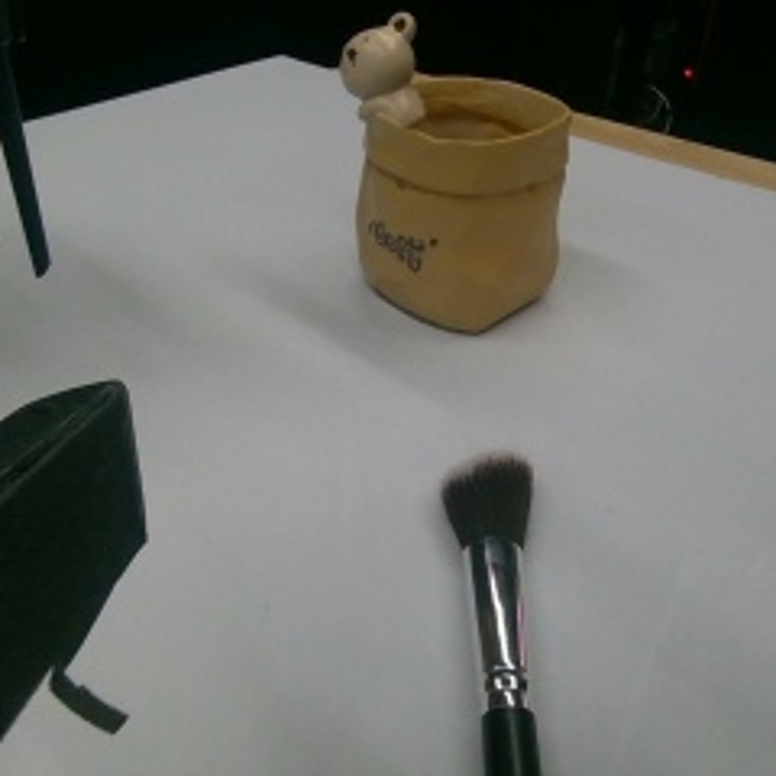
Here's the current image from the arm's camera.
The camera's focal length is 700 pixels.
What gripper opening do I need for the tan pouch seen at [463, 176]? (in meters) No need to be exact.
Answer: It's about 0.08 m across.
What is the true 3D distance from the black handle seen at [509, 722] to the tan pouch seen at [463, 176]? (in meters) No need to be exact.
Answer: 0.17 m or so.
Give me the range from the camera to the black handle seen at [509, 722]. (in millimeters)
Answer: Around 148 mm.
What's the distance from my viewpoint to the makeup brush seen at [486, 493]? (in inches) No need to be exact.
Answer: 8 in or so.
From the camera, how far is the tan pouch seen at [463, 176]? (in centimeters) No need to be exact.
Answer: It's 24 cm away.
